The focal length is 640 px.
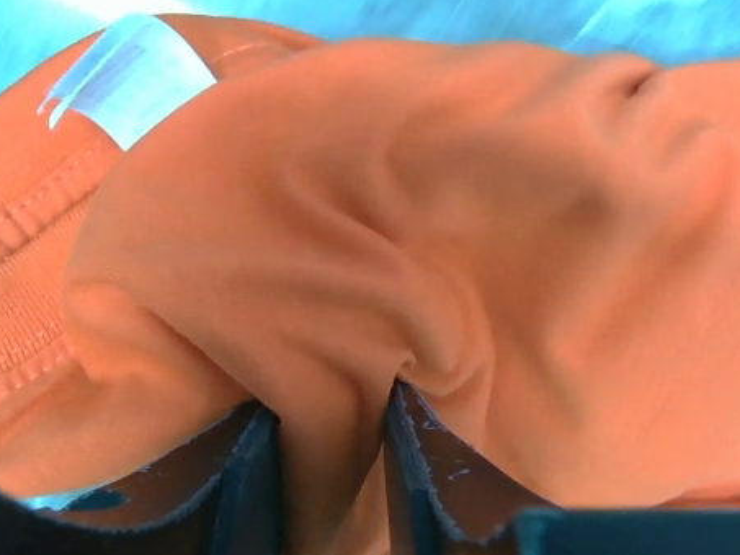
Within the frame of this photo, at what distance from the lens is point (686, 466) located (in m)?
0.18

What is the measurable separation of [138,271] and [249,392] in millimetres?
31

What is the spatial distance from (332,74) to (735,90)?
0.380 ft

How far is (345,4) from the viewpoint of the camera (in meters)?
0.15

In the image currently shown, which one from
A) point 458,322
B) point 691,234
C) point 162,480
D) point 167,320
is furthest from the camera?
point 691,234

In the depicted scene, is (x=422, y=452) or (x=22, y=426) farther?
(x=22, y=426)

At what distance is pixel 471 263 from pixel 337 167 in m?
0.04

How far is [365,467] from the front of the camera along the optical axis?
13.0 cm

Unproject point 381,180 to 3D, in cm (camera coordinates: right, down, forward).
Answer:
(0.3, -2.2, 14.4)

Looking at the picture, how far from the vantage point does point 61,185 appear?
126 mm

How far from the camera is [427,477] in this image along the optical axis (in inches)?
3.32

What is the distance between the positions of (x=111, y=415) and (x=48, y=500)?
23mm

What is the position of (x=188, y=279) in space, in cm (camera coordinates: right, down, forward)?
(-3.3, 0.1, 11.8)

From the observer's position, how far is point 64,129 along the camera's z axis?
0.417 ft

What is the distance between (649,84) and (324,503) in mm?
134

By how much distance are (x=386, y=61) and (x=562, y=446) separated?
0.347ft

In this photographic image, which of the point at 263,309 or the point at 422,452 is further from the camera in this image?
the point at 263,309

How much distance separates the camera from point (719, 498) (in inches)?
8.01

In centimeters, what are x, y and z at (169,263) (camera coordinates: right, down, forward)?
(-3.7, -0.2, 11.8)

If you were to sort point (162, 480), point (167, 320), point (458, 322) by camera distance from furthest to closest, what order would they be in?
point (458, 322)
point (167, 320)
point (162, 480)

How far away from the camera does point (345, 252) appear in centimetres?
13.2

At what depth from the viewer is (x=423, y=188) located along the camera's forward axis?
0.489 feet

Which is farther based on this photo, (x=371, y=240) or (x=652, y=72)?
(x=652, y=72)
